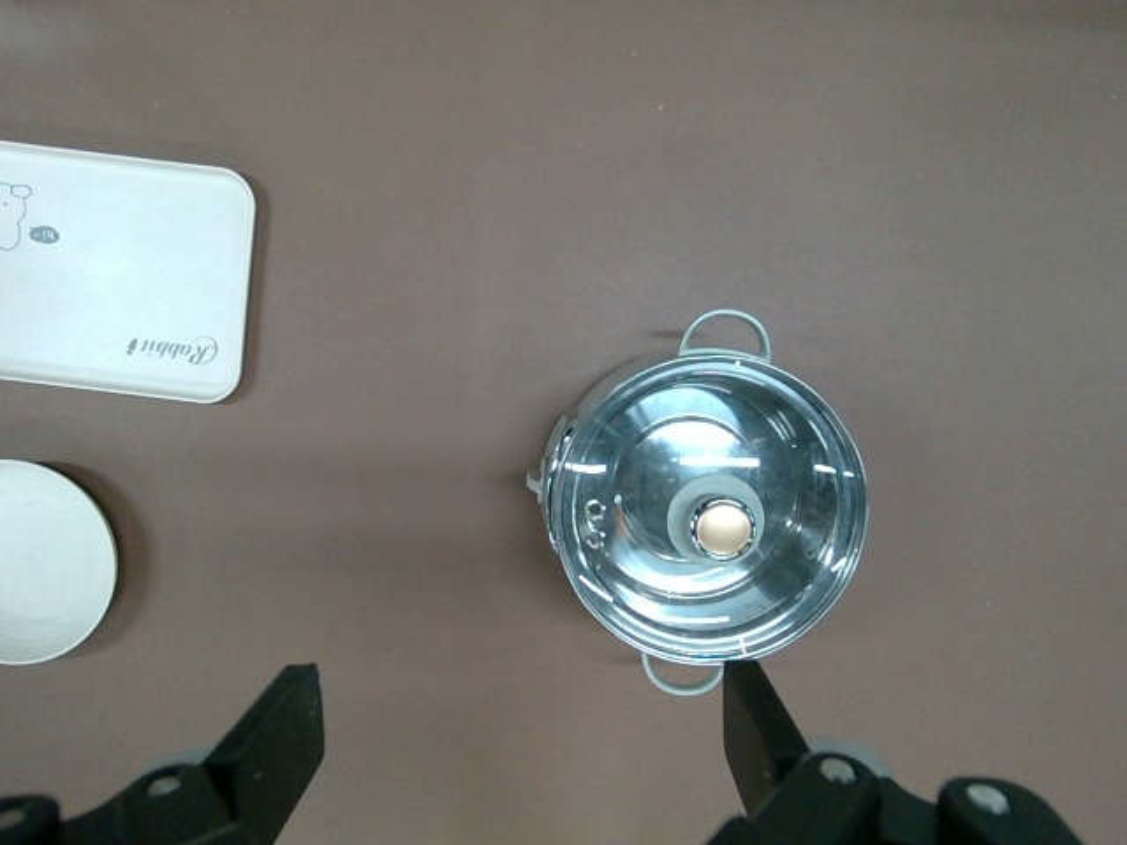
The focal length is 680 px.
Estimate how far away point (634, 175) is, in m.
0.634
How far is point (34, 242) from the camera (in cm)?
64.1
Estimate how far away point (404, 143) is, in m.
0.634
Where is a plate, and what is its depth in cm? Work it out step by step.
Pixel: (57, 537)
Edge pixels: (58, 472), (58, 655)
Span in pixels = 655 - 472 = 183 px
True span ≈ 17.7 cm
Depth = focal length × true span / span in pixels = 680 × 17.7 / 183 = 65.8 cm
